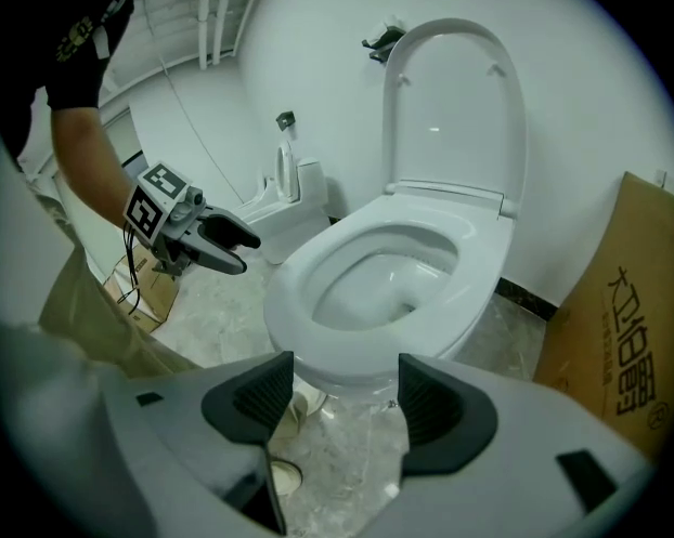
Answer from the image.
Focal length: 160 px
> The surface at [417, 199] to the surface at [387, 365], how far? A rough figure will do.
Approximately 446 mm.
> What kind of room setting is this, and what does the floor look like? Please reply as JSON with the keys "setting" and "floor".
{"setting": "room with toilets", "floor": "grey marble-look"}
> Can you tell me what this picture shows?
A gripper's jaws face a white toilet with its lid up, while a person on the left holds another gripper with black-and-white markers, and a second toilet and cardboard are nearby.
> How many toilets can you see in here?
Two toilets
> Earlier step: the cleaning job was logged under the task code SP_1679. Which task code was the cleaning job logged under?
SP_1679
